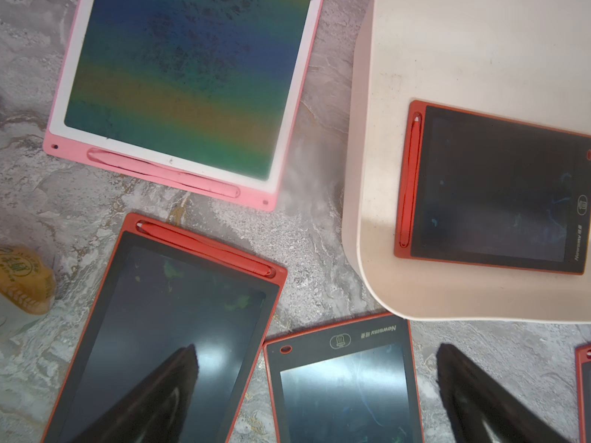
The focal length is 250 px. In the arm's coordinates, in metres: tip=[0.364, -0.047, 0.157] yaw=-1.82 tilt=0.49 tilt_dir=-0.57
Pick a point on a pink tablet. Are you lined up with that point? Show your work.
Pink tablet: pixel (178, 85)
Going straight down, the gripper lands at: (291, 273)
Error right in the picture ≈ -0.096 m
Error up in the picture ≈ 0.156 m
Picture right, in the arm's axes = (cos(yaw), sin(yaw)) = (cos(-1.82), sin(-1.82)) = (-0.247, -0.969)
Picture up, in the arm's axes = (-sin(yaw), cos(yaw)) = (0.969, -0.247)
Move = error right · picture right + error up · picture up = -0.096 · (-0.247, -0.969) + 0.156 · (0.969, -0.247) = (0.175, 0.054) m
New position = tip + move = (0.364, -0.047) + (0.175, 0.054) = (0.539, 0.007) m
Length of the move = √(0.175² + 0.054²) = 0.183 m
Lined up (within 0.02 m)? 0.183 ≥ 0.02, so no
